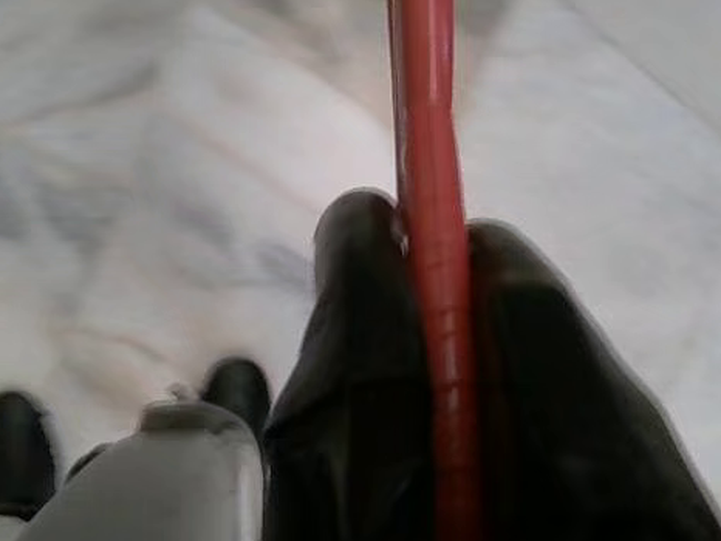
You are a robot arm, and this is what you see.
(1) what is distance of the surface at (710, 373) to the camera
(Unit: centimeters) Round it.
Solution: 67 centimeters
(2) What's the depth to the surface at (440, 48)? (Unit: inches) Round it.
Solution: 3 inches
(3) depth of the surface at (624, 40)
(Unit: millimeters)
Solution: 686 millimeters
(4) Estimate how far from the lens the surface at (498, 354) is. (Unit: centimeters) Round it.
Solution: 6 centimeters
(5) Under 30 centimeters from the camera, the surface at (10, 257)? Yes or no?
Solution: no
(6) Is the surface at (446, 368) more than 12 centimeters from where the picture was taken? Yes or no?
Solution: no
